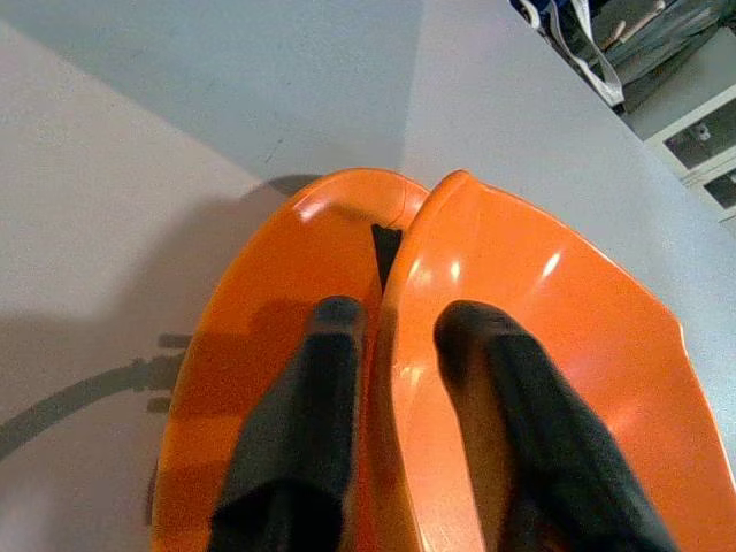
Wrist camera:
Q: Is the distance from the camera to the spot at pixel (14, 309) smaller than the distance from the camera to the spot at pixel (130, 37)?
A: yes
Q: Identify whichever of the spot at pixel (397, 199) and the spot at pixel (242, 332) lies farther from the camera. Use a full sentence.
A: Comparing the spot at pixel (397, 199) with the spot at pixel (242, 332), the object at greater depth is the spot at pixel (397, 199).
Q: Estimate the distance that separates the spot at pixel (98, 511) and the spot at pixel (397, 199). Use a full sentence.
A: As the crow flies, the spot at pixel (98, 511) to the spot at pixel (397, 199) is 13.4 centimetres.
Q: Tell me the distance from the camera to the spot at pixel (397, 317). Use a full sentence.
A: From where the picture was taken, the spot at pixel (397, 317) is about 10.8 centimetres away.
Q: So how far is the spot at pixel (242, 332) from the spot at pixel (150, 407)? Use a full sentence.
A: A straight line from the spot at pixel (242, 332) to the spot at pixel (150, 407) would be 2.9 centimetres long.
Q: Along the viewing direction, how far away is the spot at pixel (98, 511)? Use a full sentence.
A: Measured from the camera, the spot at pixel (98, 511) is 10.3 centimetres away.
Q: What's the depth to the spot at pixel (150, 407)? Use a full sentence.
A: In this image, the depth of the spot at pixel (150, 407) is roughly 11.7 centimetres.
